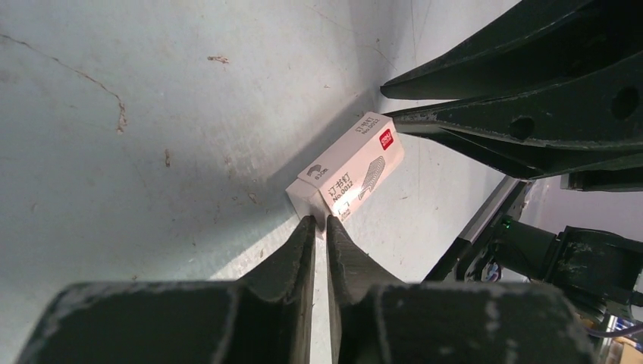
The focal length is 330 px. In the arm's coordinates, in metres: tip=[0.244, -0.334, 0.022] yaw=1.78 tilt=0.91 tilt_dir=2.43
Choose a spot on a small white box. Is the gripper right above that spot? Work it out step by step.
Small white box: pixel (331, 187)
Spot straight below the gripper: (298, 211)
Offset right in the picture ≈ 0.004 m
Offset up in the picture ≈ 0.015 m
Picture right, in the arm's axes = (cos(yaw), sin(yaw)) = (cos(1.78), sin(1.78)) = (-0.208, 0.978)
Picture up, in the arm's axes = (-sin(yaw), cos(yaw)) = (-0.978, -0.208)
Move = offset right × picture right + offset up × picture up = 0.004 × (-0.208, 0.978) + 0.015 × (-0.978, -0.208) = (-0.016, 0.001) m
Target = tip + move = (0.244, -0.334) + (-0.016, 0.001) = (0.228, -0.333) m
Length of the move = √((-0.016)² + 0.001²) = 0.016 m
Lined up (within 0.02 m)? 0.016 < 0.02, so yes
